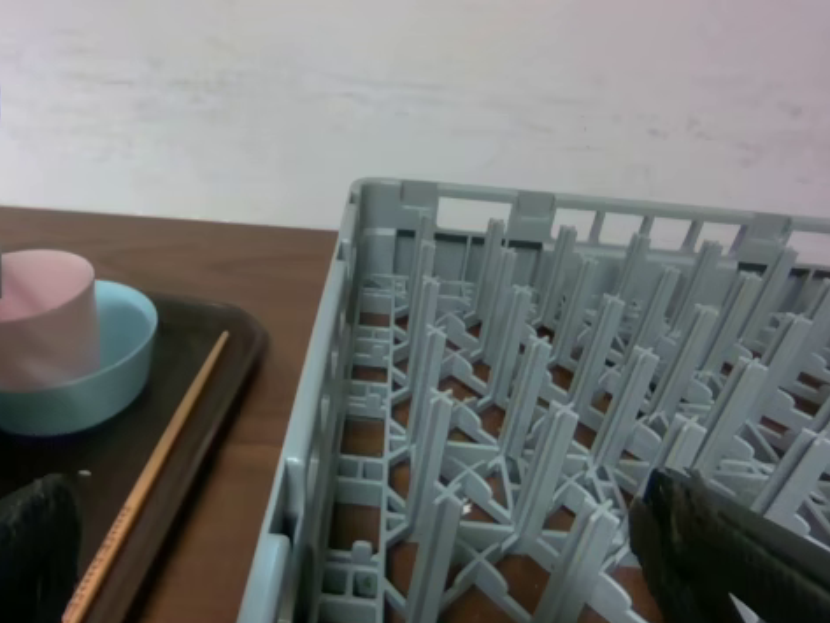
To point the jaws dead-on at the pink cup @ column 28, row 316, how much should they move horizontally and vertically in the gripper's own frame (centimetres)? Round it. It's 16 centimetres left and 4 centimetres down in the gripper's frame.
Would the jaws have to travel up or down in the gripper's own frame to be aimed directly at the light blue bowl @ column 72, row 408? You'd move down.
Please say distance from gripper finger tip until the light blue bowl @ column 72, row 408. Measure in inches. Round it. The gap is 10 inches.
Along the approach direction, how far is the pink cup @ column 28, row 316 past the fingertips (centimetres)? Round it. The pink cup @ column 28, row 316 is 18 centimetres ahead.
